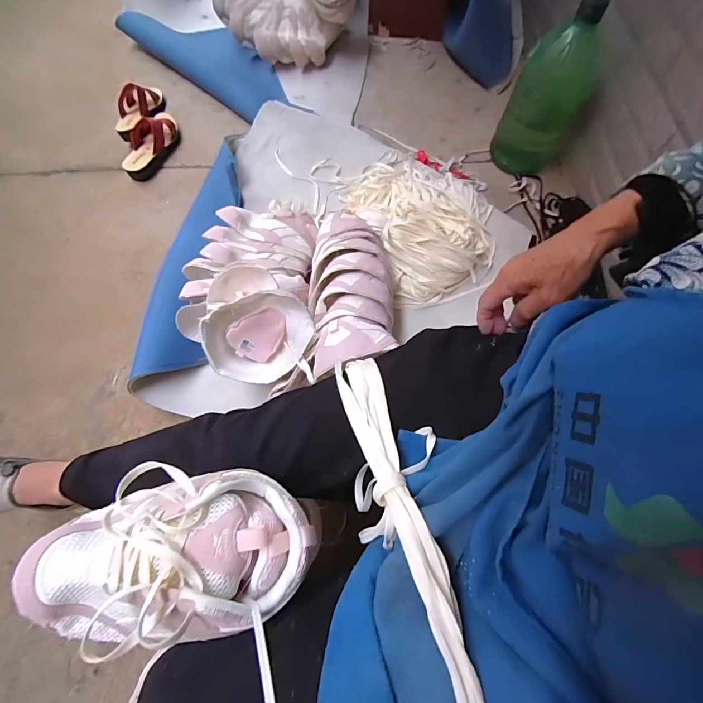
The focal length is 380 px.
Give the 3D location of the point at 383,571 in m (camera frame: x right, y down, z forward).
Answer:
(0.024, 0.171, 0.291)

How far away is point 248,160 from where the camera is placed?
97.8cm

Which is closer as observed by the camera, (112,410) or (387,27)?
(112,410)

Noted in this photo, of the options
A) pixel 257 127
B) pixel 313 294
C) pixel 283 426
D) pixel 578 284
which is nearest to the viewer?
pixel 578 284

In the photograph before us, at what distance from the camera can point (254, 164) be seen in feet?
3.194

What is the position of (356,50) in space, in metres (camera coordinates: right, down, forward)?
(0.018, -1.014, 1.264)

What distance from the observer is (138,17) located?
1.227 metres

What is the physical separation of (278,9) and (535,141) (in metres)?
0.894

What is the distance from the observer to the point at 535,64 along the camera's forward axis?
82.7 cm

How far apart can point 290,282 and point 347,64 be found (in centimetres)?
95.7

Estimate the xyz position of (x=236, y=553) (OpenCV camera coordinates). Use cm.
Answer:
(-8.9, 15.8, 29.2)

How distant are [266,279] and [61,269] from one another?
0.629 m

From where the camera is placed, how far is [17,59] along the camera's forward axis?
1285 mm

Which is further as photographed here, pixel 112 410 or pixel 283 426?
pixel 112 410

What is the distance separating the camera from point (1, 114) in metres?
1.273

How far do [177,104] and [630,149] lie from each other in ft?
3.949

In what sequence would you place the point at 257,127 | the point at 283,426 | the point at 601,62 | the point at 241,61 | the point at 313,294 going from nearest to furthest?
the point at 283,426 < the point at 313,294 < the point at 601,62 < the point at 257,127 < the point at 241,61

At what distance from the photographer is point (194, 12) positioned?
1.391 m

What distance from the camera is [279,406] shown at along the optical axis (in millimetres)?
454

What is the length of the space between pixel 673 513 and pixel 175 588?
1.027 feet

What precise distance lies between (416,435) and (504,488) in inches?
4.29

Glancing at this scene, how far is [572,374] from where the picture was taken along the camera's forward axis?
24.2 cm

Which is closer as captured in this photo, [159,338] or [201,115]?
[159,338]
